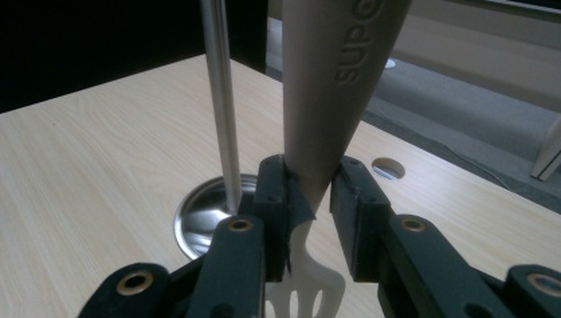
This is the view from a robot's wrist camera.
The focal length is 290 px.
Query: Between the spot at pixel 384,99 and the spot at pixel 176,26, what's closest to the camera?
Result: spot at pixel 176,26
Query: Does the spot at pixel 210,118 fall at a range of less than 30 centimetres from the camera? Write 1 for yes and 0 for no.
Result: 0
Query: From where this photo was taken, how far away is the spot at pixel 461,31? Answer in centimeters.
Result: 134.8
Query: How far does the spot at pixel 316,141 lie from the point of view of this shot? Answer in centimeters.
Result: 8.0
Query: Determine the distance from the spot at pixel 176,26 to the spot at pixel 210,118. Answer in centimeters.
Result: 84.8
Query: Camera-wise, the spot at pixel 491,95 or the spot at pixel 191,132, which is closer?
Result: spot at pixel 191,132
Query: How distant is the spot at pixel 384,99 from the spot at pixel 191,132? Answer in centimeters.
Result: 175.8
